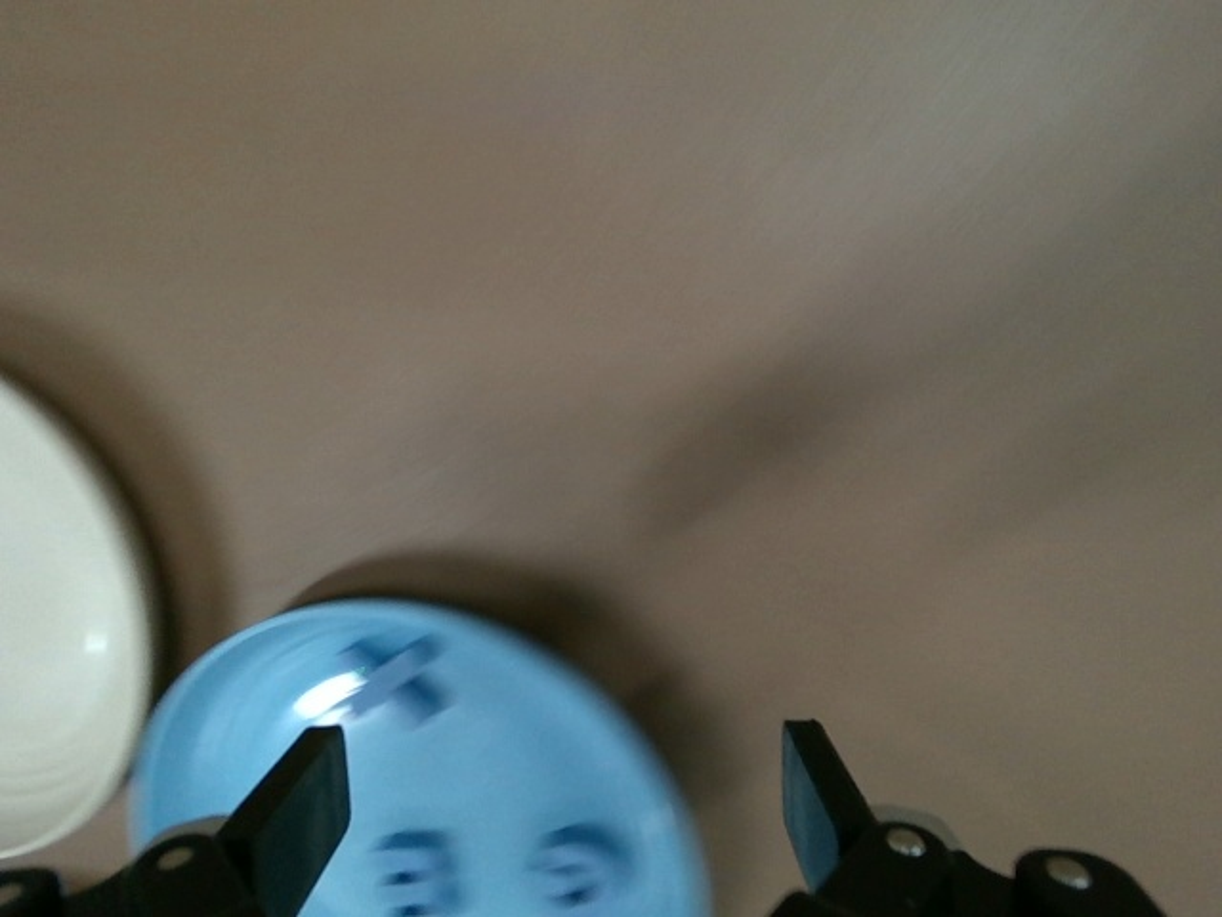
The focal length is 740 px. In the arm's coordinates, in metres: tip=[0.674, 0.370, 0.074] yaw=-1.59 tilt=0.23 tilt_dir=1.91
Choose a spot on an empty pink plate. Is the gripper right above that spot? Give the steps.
Empty pink plate: at (48, 669)
Where the gripper would land: (629, 600)
Error right in the picture ≈ -0.228 m
Error up in the picture ≈ -0.041 m
Picture right, in the arm's axes = (cos(yaw), sin(yaw)) = (cos(-1.59), sin(-1.59)) = (-0.019, -1.000)
Picture up, in the arm's axes = (-sin(yaw), cos(yaw)) = (1.000, -0.019)
Move = error right · picture right + error up · picture up = -0.228 · (-0.019, -1.000) + (-0.041) · (1.000, -0.019) = (-0.037, 0.229) m
Target = tip + move = (0.674, 0.370) + (-0.037, 0.229) = (0.637, 0.599) m
Length of the move = √((-0.037)² + 0.229²) = 0.232 m
Lined up (within 0.02 m)? 0.232 ≥ 0.02, so no
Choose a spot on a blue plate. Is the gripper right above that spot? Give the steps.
Blue plate: at (212, 765)
Where the gripper would land: (629, 600)
Error right in the picture ≈ -0.148 m
Error up in the picture ≈ -0.065 m
Picture right, in the arm's axes = (cos(yaw), sin(yaw)) = (cos(-1.59), sin(-1.59)) = (-0.019, -1.000)
Picture up, in the arm's axes = (-sin(yaw), cos(yaw)) = (1.000, -0.019)
Move = error right · picture right + error up · picture up = -0.148 · (-0.019, -1.000) + (-0.065) · (1.000, -0.019) = (-0.062, 0.149) m
Target = tip + move = (0.674, 0.370) + (-0.062, 0.149) = (0.612, 0.519) m
Length of the move = √((-0.062)² + 0.149²) = 0.161 m
Lined up (within 0.02 m)? 0.161 ≥ 0.02, so no
